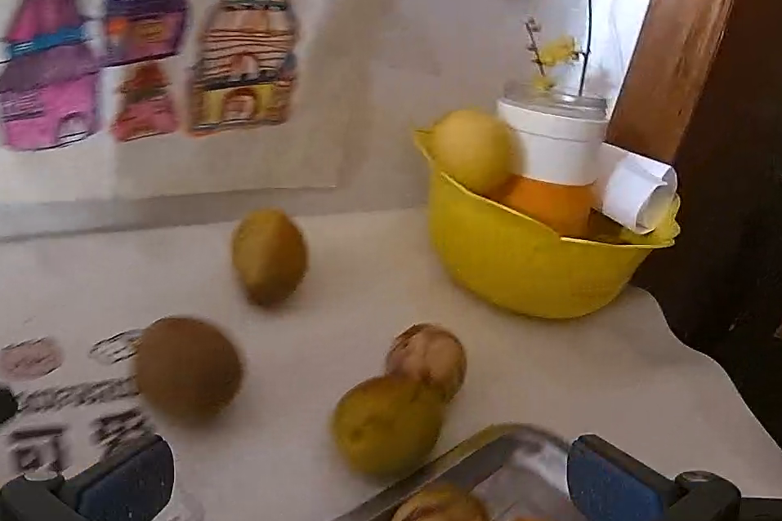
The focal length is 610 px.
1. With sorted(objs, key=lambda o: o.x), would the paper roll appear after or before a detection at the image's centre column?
After.
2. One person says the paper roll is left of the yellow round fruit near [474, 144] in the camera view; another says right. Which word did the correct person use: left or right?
Right.
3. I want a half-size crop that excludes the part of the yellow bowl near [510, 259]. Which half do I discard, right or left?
Right.
